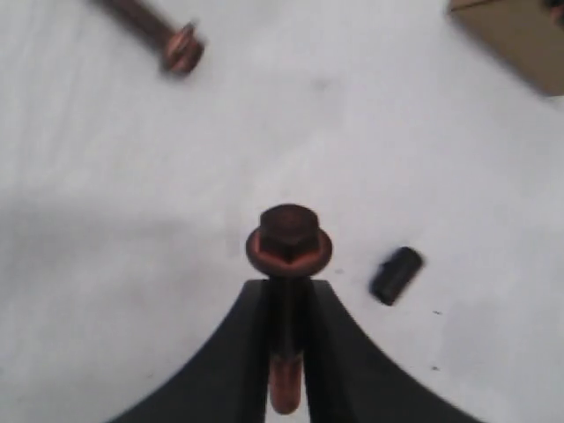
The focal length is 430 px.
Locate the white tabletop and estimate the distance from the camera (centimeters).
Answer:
[123,228], 16.2 centimeters

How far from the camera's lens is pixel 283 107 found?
0.188 m

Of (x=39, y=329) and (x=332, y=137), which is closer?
(x=39, y=329)

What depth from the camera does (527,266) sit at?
1.090ft

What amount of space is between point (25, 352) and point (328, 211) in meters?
0.135

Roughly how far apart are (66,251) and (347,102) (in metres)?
0.135

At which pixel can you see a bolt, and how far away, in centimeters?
(288, 237), 9.1 centimeters

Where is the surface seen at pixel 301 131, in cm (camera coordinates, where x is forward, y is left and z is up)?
(19.6, -0.9, 2.8)

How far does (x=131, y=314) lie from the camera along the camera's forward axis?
170 millimetres

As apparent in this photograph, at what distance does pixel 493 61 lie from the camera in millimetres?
260

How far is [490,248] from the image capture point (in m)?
0.299

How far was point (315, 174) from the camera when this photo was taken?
0.673 ft

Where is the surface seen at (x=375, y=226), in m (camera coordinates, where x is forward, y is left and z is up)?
(0.235, -0.050, -0.018)

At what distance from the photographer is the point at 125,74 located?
0.151 metres

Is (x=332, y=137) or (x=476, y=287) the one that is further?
(x=476, y=287)

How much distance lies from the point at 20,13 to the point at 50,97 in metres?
0.025

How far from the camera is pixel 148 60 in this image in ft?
0.505

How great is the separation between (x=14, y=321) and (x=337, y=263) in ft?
0.464

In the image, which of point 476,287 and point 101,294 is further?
point 476,287
